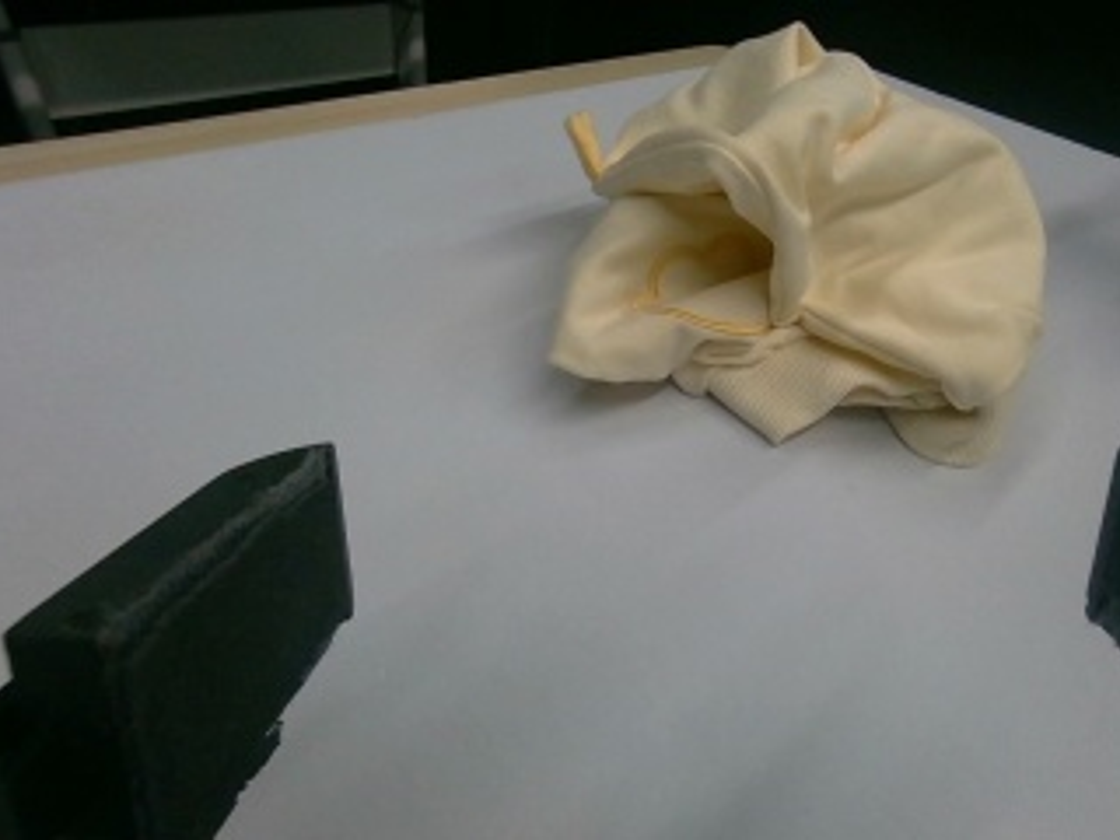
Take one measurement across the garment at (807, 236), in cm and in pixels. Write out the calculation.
Actual size ≈ 14.9 cm
Edge pixels: (606, 212), (1044, 265)
Size in pixels = √((1044 - 606)² + (265 - 212)²) = 441 px
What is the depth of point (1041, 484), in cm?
25.1
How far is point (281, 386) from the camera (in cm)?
24.0
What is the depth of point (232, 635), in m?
0.07
